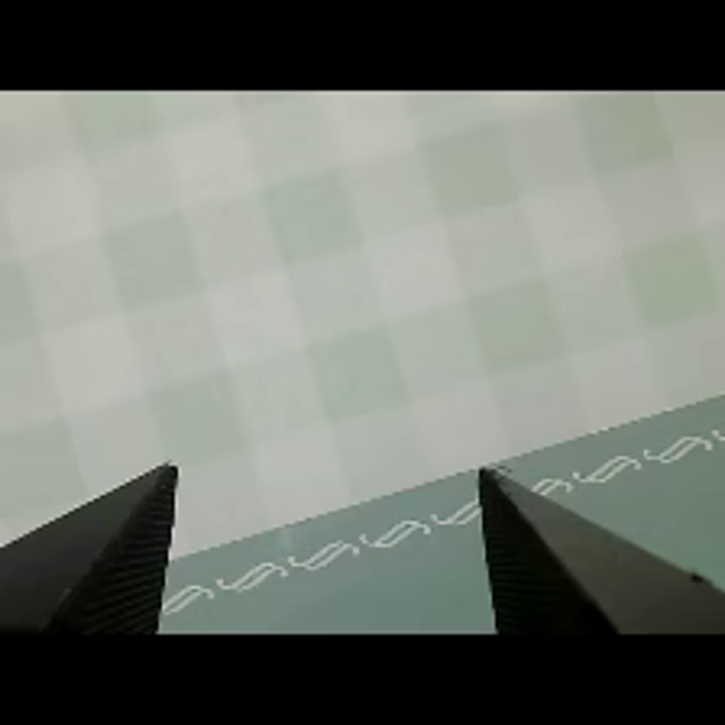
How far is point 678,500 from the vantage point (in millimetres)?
362

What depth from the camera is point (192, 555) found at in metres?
0.35

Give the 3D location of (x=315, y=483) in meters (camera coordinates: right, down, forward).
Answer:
(-0.010, 0.050, 0.357)

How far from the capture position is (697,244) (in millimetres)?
366

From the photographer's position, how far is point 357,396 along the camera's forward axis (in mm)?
359

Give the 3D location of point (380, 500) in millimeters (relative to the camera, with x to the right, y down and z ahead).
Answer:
(20, 58, 358)

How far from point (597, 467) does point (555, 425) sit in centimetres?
2.8

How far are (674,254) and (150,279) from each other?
0.24 m

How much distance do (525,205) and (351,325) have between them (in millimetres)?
100

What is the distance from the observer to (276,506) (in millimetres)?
357

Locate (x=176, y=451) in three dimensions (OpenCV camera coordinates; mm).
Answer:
(-74, 35, 356)

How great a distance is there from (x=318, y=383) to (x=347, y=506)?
0.06 metres

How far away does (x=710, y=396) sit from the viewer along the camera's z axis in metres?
0.36

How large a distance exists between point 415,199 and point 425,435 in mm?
110

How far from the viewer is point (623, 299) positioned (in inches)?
14.33

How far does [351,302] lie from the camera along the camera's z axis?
0.36 metres

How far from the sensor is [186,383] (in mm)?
357

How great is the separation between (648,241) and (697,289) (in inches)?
1.27
